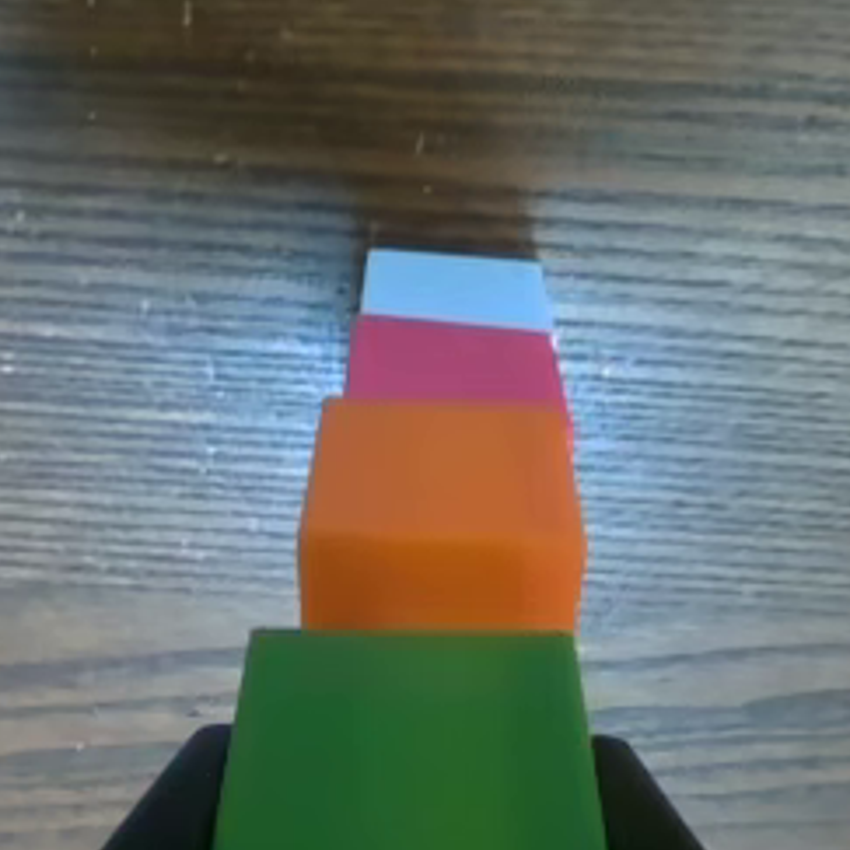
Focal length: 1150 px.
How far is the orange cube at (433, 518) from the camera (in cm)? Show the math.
True size: about 2.5 cm
Opposite edges: (307, 513), (579, 524)
Size in pixels = sqrt((579 - 307)^2 + (524 - 513)^2) = 272 px
Distance = focal length * true size / size in pixels = 1150 * 2.5 / 272 = 10.6 cm
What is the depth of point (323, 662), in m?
0.087
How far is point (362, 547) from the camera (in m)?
0.103
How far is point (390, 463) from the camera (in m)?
0.112
